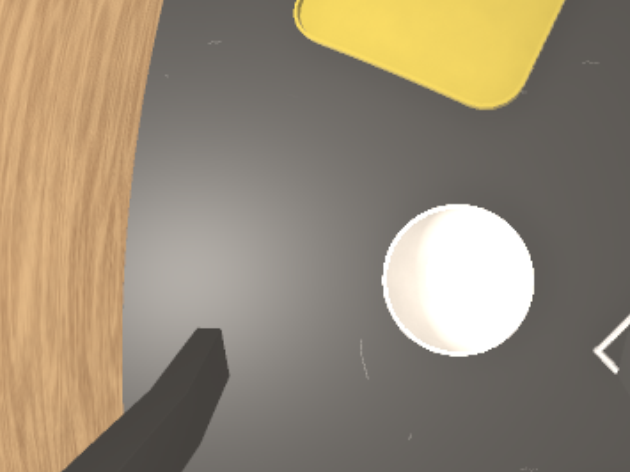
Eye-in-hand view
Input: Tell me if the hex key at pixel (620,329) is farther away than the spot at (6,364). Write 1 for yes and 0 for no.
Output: 0
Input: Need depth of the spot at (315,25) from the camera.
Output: Roughly 435 millimetres.
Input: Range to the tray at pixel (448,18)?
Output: It's 393 millimetres away.
